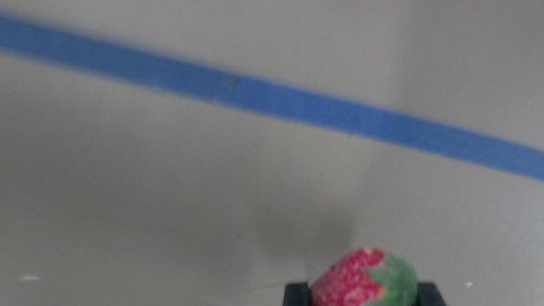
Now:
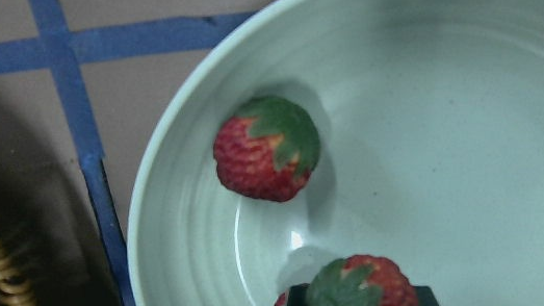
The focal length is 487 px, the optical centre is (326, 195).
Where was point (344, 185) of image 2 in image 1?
out of view
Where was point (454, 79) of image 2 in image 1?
out of view
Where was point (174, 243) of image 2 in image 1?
out of view
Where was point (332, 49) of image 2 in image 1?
out of view
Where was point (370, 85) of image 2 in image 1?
out of view
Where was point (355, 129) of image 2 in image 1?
out of view
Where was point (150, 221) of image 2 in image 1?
out of view
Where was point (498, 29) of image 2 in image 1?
out of view
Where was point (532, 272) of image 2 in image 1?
out of view
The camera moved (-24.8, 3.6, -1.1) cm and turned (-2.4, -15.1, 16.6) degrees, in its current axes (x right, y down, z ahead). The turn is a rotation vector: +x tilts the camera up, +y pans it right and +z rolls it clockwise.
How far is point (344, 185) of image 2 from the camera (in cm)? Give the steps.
In image 1: out of view, so can't triangulate
Depth ≈ 16.9 cm
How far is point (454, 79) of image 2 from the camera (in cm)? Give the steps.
In image 1: out of view, so can't triangulate
Depth ≈ 15.3 cm
